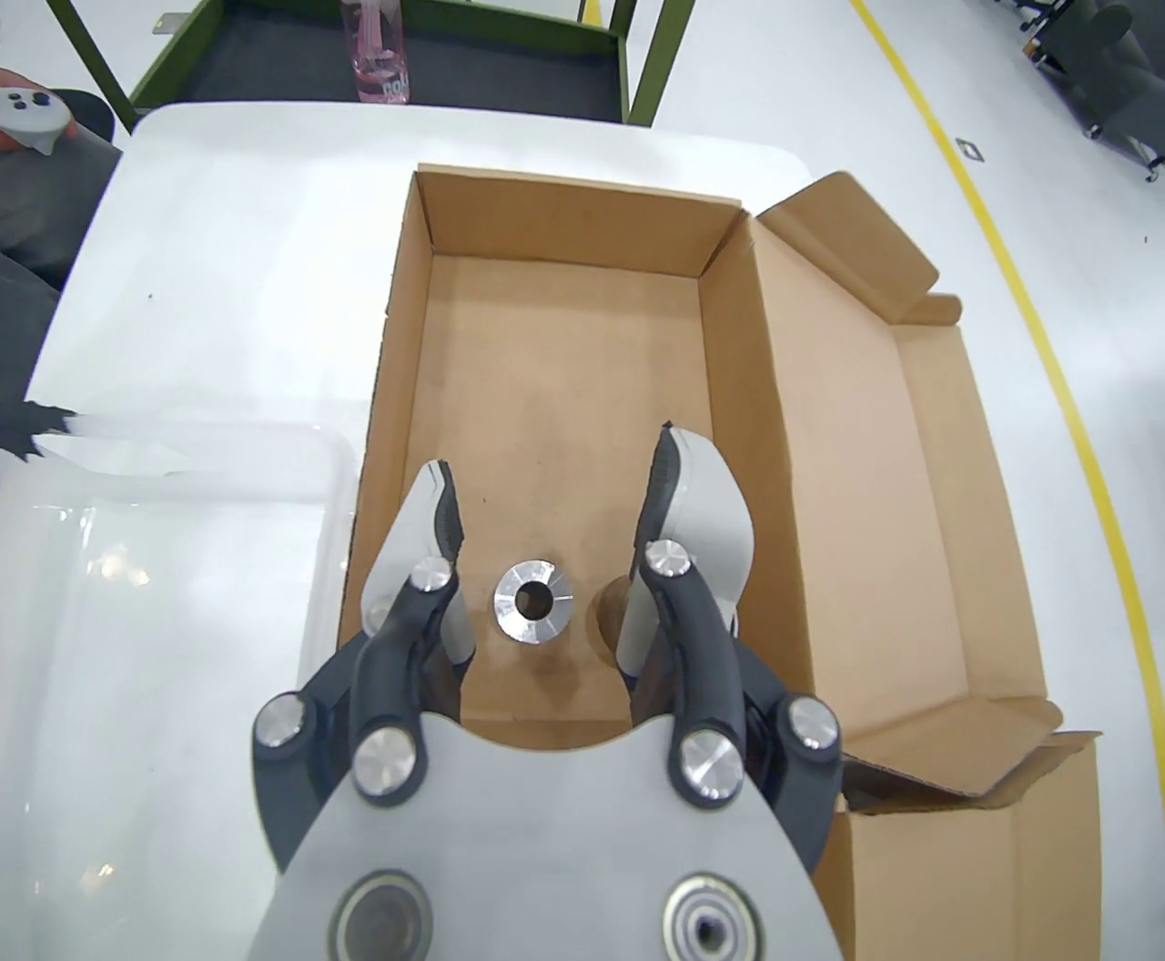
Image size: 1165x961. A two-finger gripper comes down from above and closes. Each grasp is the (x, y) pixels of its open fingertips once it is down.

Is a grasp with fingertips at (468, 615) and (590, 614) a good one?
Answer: Yes

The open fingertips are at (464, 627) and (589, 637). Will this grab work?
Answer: Yes

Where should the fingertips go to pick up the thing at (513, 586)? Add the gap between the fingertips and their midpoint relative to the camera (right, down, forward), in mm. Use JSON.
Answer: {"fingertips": [[526, 661], [534, 547]], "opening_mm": 59, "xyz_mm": [-21, 74, 232]}

